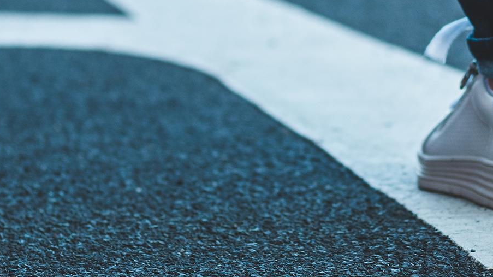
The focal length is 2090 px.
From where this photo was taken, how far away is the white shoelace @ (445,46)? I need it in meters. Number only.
1.57

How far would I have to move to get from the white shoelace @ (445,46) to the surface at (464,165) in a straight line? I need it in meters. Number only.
0.12

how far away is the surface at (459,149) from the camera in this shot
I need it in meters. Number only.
1.49

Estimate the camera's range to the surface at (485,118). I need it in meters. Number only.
1.48

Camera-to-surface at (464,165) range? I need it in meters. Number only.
1.49

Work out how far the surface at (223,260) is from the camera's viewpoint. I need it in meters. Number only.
1.35

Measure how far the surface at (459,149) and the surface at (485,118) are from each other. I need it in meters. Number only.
0.03

